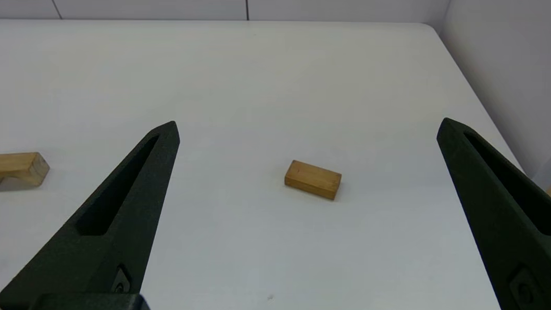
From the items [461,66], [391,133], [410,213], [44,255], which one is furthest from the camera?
[461,66]

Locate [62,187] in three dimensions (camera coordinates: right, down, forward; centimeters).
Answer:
(-24.3, 3.7, 38.5)

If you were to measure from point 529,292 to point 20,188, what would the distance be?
0.47 metres

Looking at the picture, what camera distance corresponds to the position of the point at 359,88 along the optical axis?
510 millimetres

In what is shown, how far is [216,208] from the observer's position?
35.9 centimetres

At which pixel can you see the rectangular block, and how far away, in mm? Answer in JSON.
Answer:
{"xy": [313, 178], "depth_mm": 356}

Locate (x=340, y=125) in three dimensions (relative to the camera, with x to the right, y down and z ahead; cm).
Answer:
(8.7, -4.0, 45.1)

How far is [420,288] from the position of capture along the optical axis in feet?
0.99

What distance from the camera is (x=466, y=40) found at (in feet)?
1.79

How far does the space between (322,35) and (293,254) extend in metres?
0.45

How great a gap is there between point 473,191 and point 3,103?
23.77 inches

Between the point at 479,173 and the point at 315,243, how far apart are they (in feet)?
0.82

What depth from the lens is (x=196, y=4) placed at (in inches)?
25.20

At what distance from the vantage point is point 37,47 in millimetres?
601

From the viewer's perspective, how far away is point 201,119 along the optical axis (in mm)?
458

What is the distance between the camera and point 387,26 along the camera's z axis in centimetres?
65.7

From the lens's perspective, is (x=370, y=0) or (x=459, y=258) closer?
(x=459, y=258)

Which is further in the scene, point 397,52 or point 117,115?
point 397,52

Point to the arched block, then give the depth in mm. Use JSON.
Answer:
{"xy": [9, 169], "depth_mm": 369}
